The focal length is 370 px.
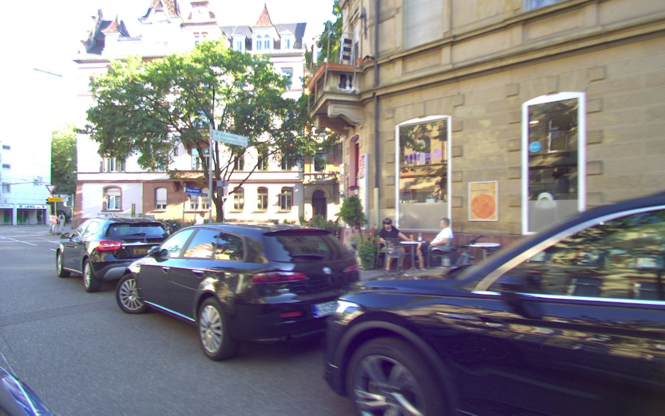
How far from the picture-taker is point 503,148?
8.32 metres

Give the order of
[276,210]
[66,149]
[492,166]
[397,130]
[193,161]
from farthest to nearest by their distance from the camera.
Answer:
[66,149] > [193,161] > [276,210] > [397,130] > [492,166]

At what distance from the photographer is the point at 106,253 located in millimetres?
7196

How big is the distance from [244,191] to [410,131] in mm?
26985

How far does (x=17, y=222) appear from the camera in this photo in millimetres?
58963

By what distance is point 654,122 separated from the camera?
22.3ft

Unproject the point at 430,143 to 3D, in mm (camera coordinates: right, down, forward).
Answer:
(3507, -2250, 13438)

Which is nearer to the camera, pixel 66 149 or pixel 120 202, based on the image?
pixel 120 202

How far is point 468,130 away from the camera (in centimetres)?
879

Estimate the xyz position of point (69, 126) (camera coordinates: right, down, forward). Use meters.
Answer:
(-47.29, -14.24, 65.45)

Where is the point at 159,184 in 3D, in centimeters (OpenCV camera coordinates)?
(-1740, -228, 3684)

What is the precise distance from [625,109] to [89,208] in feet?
141

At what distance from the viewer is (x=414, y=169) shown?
10876mm

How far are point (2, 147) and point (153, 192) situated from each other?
114 ft

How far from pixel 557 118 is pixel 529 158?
3.07 m

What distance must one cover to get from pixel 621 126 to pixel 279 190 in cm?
3113

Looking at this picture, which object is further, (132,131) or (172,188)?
(172,188)

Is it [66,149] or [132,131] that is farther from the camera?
[66,149]

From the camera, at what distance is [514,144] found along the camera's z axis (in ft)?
26.8

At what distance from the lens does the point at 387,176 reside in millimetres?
10139

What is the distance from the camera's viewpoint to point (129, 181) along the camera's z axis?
37.2m

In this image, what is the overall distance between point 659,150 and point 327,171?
98.3 feet

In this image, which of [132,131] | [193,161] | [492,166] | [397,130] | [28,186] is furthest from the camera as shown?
[28,186]
